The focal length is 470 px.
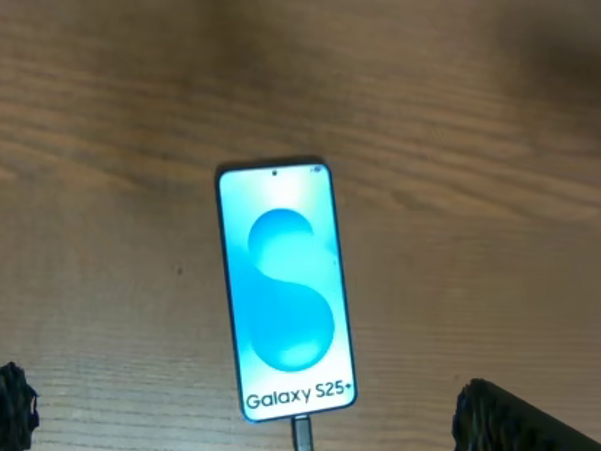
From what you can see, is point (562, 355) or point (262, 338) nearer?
point (262, 338)

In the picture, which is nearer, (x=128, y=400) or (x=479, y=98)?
(x=128, y=400)

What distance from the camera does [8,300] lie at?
256 mm

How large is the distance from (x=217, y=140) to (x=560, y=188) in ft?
0.839

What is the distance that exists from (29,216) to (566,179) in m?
0.374

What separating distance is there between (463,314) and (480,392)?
25.9 cm

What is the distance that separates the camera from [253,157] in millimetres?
307

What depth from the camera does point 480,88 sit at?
1.184 feet

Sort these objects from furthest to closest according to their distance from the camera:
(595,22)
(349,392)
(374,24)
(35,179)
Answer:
(595,22) → (374,24) → (349,392) → (35,179)

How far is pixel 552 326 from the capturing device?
0.360 meters

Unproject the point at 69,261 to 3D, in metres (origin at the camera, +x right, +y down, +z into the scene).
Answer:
(-0.139, 0.021, 0.268)

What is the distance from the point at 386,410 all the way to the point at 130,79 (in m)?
0.271

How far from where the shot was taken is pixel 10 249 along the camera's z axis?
0.259 metres

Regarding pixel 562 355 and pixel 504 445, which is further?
pixel 562 355

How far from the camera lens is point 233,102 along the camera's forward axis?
0.306 m

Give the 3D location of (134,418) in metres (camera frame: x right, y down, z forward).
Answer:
(-0.100, 0.116, 0.271)

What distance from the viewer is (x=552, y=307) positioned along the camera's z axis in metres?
0.361

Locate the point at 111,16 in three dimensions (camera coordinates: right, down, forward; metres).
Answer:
(-0.119, -0.132, 0.288)

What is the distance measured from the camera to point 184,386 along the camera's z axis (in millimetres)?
281

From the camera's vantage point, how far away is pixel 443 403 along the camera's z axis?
0.330 meters

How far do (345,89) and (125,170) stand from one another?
0.157 m

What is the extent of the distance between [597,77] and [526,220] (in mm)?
130

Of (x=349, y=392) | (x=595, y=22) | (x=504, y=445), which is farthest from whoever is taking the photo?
(x=595, y=22)
